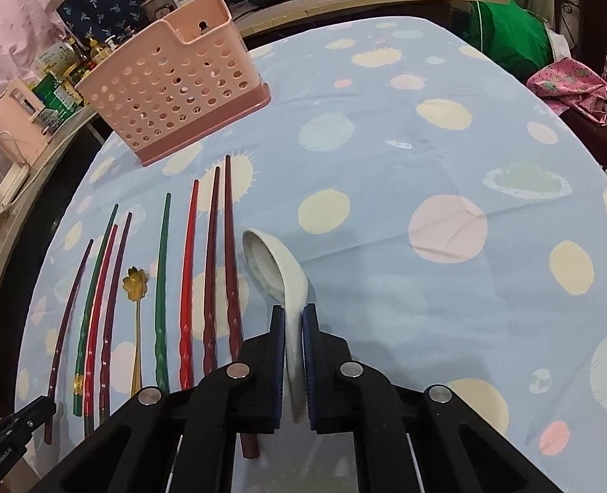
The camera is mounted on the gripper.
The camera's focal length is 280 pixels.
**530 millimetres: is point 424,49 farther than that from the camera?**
no

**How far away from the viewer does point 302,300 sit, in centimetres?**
The depth is 12.7 centimetres.

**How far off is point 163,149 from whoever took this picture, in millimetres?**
About 305 millimetres.

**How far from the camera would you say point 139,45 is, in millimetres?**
Maybe 191 millimetres.

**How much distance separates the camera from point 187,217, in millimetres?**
230 millimetres.

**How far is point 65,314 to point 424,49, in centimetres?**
Roughly 53.0 centimetres.

